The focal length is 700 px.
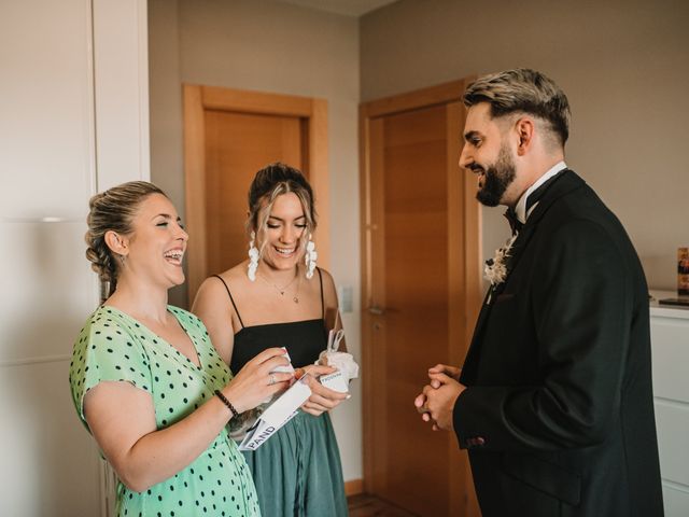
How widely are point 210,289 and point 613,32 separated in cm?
188

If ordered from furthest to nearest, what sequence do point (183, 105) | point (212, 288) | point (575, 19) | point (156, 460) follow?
point (183, 105)
point (575, 19)
point (212, 288)
point (156, 460)

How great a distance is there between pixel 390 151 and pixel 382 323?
1004 mm

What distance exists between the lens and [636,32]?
2688 mm

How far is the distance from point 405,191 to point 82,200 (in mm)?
1954

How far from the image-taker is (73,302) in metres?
2.41

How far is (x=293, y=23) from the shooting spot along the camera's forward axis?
12.7ft

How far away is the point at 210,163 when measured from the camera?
372 cm

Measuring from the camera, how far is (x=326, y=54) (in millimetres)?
4031

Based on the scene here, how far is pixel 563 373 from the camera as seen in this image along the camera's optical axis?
1379 mm

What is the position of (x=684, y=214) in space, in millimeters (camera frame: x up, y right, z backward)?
(160, 1243, -2553)

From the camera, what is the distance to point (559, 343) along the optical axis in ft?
4.55

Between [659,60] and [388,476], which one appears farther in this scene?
[388,476]

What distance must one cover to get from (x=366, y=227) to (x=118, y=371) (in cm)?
284

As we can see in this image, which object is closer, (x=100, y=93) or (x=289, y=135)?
(x=100, y=93)

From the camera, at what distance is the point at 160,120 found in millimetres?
3432

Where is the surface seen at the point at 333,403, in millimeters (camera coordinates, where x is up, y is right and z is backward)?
(-406, -32, -1957)

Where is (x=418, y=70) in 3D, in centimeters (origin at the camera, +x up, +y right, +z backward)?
(101, 40, -376)

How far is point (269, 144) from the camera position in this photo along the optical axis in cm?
393

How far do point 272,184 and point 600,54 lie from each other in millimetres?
1483

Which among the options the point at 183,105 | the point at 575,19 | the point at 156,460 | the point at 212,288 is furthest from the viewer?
the point at 183,105

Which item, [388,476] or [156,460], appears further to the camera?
[388,476]

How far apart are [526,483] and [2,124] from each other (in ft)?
6.35
